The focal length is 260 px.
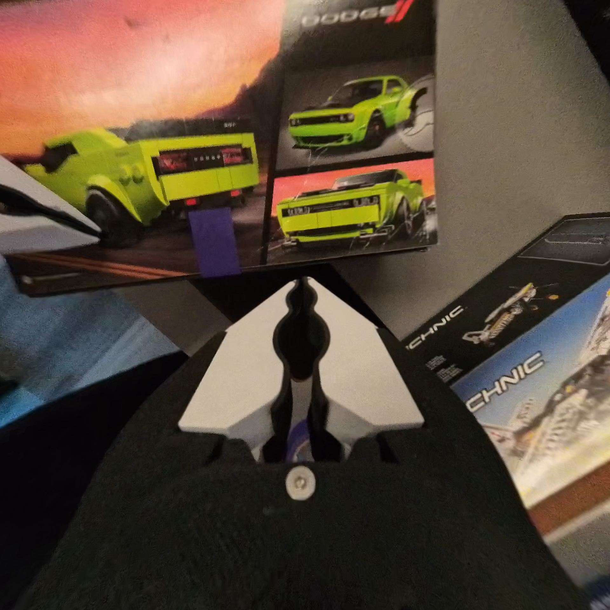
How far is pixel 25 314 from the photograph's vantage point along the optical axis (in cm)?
96.9

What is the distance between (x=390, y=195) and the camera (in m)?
0.15

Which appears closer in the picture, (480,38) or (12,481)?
(480,38)

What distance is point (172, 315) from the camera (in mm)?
264

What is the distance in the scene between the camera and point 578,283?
178mm

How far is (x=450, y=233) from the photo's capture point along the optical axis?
247mm

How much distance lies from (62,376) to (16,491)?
3.520ft

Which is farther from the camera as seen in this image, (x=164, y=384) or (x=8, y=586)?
(x=8, y=586)

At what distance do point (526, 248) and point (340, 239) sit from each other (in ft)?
0.70

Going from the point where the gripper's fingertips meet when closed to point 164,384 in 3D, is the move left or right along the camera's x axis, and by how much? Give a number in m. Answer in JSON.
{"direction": "left", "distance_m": 0.040}

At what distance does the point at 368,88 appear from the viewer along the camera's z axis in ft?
0.44

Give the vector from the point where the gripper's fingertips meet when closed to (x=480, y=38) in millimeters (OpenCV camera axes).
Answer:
(144, -202, 53)

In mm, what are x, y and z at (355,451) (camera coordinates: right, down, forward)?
(12, 33, 58)

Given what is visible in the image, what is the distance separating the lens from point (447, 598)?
3.8 cm

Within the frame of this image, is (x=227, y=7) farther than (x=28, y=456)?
No

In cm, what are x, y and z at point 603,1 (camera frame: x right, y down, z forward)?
(21.6, -22.0, 18.6)

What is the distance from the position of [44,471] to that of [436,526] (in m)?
0.40

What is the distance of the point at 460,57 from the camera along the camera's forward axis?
0.21m

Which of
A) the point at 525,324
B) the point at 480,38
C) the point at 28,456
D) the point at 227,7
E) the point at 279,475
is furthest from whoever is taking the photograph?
the point at 28,456

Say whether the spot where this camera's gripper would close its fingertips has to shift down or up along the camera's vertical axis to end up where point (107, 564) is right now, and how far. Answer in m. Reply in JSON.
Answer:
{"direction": "down", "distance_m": 0.054}

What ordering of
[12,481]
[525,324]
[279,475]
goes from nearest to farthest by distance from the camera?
[279,475] → [525,324] → [12,481]

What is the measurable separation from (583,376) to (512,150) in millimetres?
195

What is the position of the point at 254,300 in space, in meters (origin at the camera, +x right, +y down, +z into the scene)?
(-0.052, -0.005, 0.261)

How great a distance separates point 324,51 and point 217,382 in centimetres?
16.6

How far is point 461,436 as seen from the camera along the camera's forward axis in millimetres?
62

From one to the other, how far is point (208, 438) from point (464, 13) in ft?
1.09

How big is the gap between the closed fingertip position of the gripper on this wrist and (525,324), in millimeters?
165
